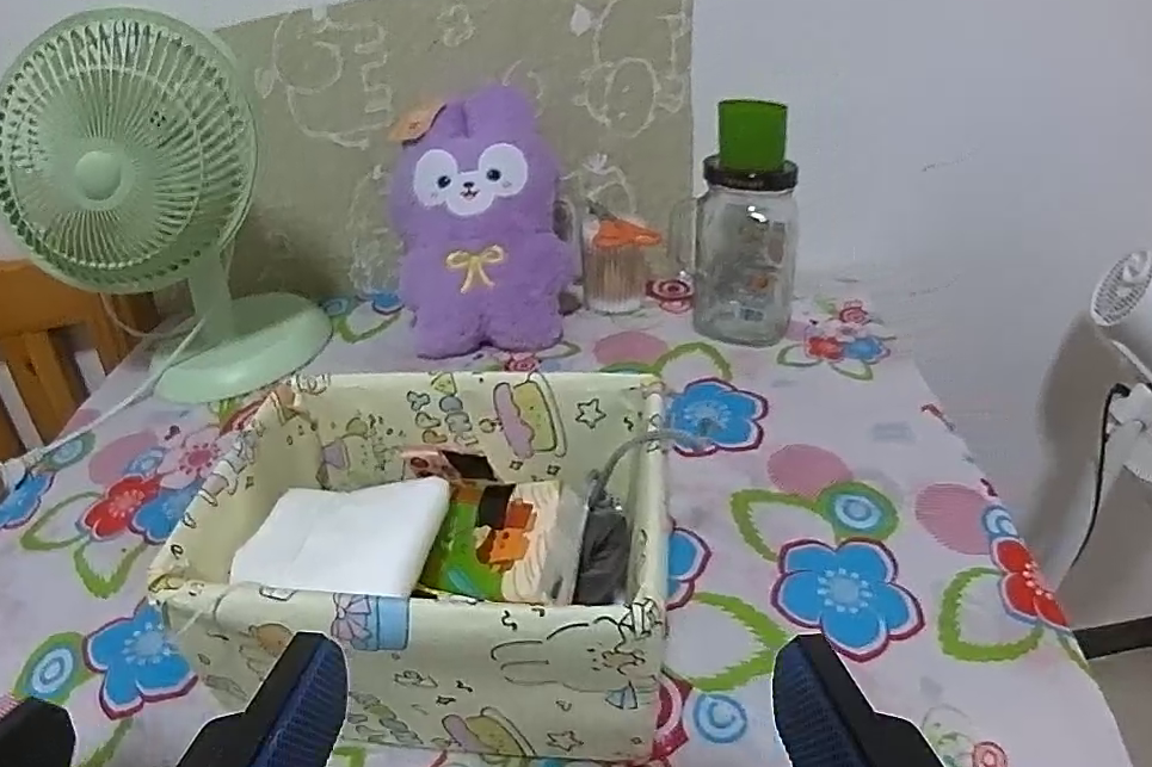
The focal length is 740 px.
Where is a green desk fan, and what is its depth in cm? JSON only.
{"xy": [122, 136], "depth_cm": 38.3}
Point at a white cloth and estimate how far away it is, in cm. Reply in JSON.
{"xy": [321, 540], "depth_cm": 29.2}
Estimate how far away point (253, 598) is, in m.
0.239
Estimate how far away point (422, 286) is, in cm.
55.0
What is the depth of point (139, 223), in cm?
42.2
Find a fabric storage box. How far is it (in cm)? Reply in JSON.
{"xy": [527, 680], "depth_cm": 24.9}
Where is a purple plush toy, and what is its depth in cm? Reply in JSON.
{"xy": [474, 190], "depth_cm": 53.6}
